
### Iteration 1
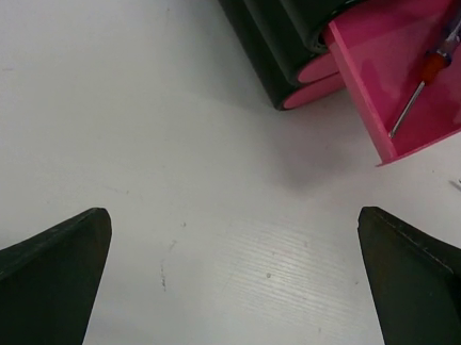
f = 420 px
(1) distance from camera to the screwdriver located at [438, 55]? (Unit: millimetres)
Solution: Roughly 309 mm from the viewpoint.
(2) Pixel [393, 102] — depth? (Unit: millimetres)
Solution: About 311 mm.

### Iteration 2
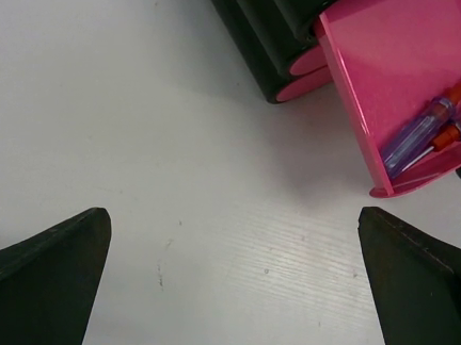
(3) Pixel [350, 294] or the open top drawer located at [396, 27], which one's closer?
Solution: The open top drawer located at [396, 27] sits closer.
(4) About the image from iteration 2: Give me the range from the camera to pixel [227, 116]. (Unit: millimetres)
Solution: 420 mm from the camera.
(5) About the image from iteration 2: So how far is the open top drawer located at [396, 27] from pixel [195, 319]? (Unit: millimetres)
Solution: Somewhere around 294 mm.
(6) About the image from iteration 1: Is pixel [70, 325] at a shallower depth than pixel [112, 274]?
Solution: yes
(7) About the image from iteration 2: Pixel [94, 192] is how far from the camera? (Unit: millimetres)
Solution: Looks like 392 mm.
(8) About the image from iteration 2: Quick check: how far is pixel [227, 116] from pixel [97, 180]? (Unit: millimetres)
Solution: It's about 139 mm.
